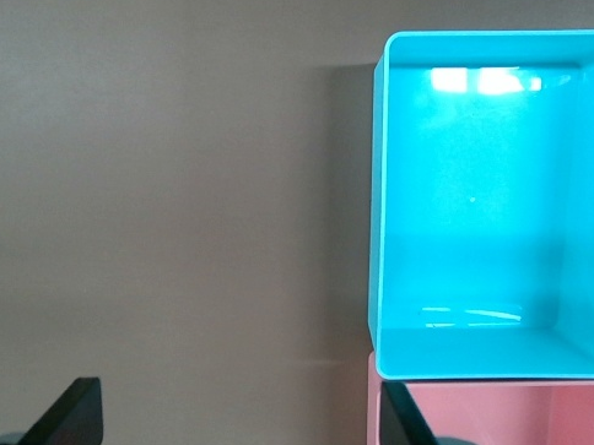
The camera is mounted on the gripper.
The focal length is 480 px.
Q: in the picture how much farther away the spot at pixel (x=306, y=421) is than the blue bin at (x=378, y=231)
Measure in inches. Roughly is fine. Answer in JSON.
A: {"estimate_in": 5}
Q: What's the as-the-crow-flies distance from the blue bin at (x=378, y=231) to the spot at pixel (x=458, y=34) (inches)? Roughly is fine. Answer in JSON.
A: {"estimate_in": 7}
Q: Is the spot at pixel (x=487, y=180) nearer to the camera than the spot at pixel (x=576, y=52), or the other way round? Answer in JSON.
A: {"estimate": "spot at pixel (x=576, y=52)"}
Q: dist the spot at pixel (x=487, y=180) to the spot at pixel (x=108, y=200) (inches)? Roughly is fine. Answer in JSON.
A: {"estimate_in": 17}
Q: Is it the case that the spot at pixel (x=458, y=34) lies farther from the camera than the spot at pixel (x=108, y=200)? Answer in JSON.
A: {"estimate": false}
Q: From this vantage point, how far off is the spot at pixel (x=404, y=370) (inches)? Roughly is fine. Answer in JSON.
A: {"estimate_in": 18}
